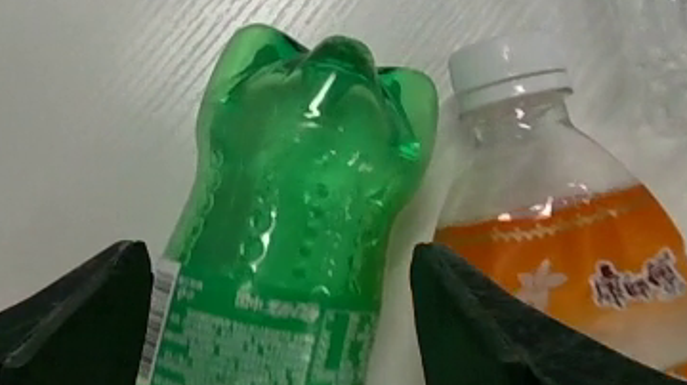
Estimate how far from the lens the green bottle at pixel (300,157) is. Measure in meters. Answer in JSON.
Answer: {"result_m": 0.17}
